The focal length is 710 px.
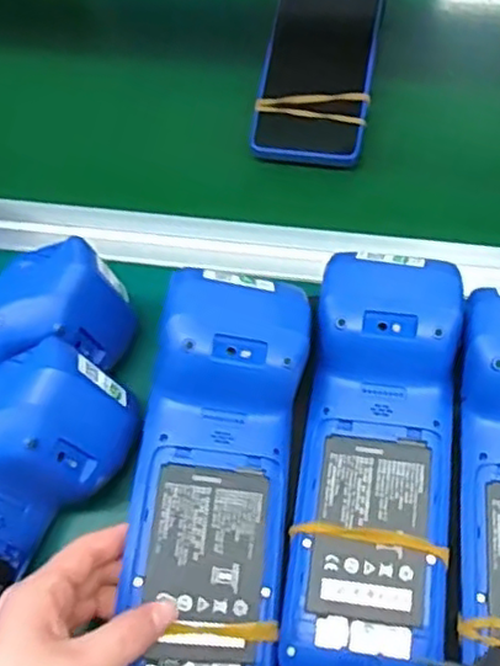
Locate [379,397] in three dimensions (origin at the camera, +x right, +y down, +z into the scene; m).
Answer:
(0.073, 0.036, 0.396)

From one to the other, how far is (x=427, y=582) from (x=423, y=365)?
0.112m

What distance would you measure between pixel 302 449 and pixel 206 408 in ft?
0.197

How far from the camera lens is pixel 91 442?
390mm

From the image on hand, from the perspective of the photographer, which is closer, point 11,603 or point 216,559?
point 11,603

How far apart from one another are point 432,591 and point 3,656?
200 millimetres

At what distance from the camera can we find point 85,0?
1227 mm

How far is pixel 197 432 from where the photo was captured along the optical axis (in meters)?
0.388

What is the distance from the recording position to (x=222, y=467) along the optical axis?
0.386 m

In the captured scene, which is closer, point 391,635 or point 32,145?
point 391,635

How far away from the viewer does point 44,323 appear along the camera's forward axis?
39.4 cm

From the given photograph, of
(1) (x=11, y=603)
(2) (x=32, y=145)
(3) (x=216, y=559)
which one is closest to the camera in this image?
(1) (x=11, y=603)

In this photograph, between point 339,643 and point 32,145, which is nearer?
point 339,643

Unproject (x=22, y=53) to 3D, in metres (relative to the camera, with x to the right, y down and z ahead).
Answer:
(-0.406, -0.504, 1.280)

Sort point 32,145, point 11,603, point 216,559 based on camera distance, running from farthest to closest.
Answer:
point 32,145, point 216,559, point 11,603

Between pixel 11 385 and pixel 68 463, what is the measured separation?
0.163 feet

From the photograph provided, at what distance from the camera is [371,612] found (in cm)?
35.9

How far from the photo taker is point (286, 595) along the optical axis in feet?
1.215

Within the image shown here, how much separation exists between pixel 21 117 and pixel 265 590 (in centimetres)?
122.0

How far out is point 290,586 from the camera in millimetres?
371

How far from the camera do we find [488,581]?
1.166 ft

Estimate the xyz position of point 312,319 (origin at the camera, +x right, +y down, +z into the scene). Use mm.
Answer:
(37, -8, 410)

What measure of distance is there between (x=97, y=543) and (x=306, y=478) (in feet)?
0.365
